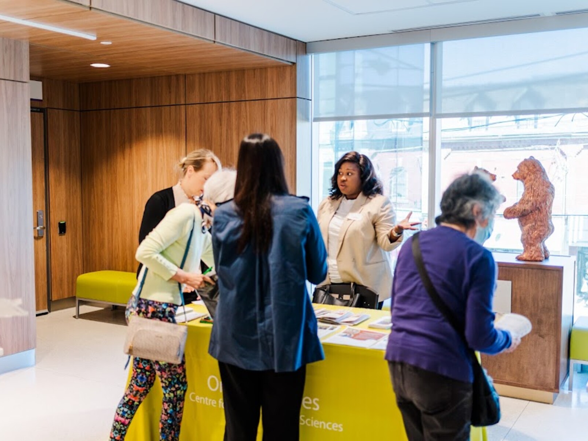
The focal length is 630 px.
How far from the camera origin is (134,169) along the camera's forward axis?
7.60 m

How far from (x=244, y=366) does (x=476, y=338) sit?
3.03 feet

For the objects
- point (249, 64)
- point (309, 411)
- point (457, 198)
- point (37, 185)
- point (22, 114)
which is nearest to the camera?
point (457, 198)

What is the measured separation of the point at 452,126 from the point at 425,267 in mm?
4113

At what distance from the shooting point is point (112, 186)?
25.6 ft

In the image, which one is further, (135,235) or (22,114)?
(135,235)

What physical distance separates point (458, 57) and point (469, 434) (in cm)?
438

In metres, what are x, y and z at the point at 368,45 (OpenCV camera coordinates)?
(0.74, -1.74, 6.23)

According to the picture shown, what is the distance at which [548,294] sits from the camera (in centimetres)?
450

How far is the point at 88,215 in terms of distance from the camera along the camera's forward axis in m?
8.06

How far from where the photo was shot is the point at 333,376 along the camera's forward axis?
298 cm

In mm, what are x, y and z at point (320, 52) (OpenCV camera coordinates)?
(272, -1746, 6481)

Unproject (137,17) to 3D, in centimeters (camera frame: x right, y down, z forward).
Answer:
(-114, -148, 455)

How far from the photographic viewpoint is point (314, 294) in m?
3.94

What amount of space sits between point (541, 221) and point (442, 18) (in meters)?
2.04

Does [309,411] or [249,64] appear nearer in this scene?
[309,411]

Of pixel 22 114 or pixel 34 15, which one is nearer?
pixel 34 15

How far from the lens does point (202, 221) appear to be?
3.08m

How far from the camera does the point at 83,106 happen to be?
797 cm

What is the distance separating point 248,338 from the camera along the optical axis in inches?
99.8

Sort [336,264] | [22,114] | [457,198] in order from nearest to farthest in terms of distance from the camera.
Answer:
[457,198] < [336,264] < [22,114]

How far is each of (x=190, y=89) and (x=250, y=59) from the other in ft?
3.90

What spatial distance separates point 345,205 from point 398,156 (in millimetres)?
2446
